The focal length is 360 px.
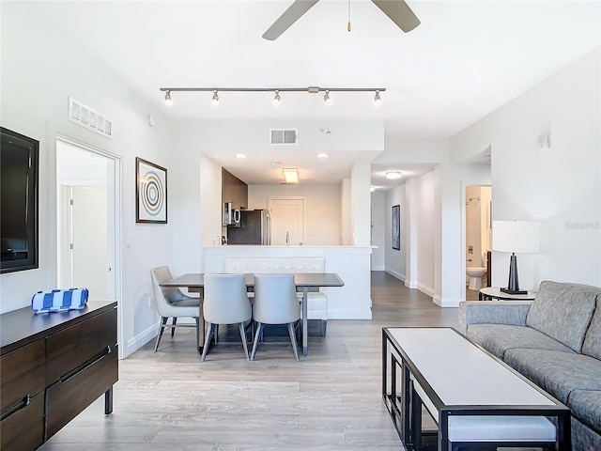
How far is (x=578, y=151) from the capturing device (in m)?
3.06

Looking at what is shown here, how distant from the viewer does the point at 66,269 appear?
4660mm

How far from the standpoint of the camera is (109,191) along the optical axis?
346 centimetres

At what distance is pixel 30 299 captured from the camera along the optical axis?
2.28 metres

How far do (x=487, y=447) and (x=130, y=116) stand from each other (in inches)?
156

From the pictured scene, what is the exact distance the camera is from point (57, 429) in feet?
6.24

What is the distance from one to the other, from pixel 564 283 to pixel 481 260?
5354mm

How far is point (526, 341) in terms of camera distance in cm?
261

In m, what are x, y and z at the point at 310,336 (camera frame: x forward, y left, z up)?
(4.28, -0.12, -1.34)

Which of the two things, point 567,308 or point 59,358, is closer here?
point 59,358

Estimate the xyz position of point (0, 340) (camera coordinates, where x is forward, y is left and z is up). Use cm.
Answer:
(160, 135, -52)

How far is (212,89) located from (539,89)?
330 cm

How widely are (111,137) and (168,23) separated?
4.31 ft

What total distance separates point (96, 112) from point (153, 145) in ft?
3.70

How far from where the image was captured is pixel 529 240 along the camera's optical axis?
11.0 feet

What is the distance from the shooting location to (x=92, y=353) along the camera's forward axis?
87.2 inches

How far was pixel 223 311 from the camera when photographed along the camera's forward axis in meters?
3.48

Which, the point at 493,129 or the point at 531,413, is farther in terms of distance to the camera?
the point at 493,129

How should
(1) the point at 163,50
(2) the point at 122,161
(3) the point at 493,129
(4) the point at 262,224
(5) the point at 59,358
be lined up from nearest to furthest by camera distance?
(5) the point at 59,358, (1) the point at 163,50, (2) the point at 122,161, (3) the point at 493,129, (4) the point at 262,224

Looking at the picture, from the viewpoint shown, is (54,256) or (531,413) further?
(54,256)

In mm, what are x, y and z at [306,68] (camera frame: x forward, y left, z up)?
(3227, -55, 1429)

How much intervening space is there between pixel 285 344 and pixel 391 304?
266cm

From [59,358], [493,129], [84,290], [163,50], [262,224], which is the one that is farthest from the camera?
[262,224]
